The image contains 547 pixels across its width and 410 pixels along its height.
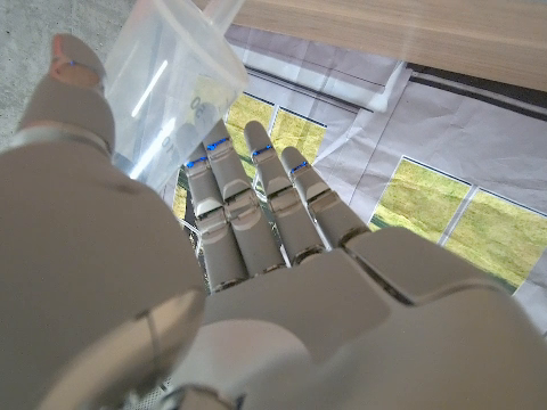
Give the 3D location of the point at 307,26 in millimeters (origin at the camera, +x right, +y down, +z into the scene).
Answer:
(54, -267, 425)

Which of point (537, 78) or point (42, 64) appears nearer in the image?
point (537, 78)

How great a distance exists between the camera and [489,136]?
40.4 cm

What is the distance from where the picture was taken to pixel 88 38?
662mm

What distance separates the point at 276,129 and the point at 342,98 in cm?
14.8

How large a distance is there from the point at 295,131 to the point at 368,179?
0.175 metres

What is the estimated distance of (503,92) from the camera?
1.284 ft

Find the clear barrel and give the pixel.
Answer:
(171,97)

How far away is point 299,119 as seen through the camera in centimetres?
54.0

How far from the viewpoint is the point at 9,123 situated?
59.5cm

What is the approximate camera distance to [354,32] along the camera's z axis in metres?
0.378

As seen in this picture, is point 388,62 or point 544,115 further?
point 388,62

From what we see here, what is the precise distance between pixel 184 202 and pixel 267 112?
14.44 inches

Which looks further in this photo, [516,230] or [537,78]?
[516,230]

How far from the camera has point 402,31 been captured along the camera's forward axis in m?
0.318

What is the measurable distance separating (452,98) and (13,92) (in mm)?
916

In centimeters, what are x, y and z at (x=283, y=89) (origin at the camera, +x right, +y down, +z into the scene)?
(1.9, -22.6, 54.9)

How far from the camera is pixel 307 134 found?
536 millimetres
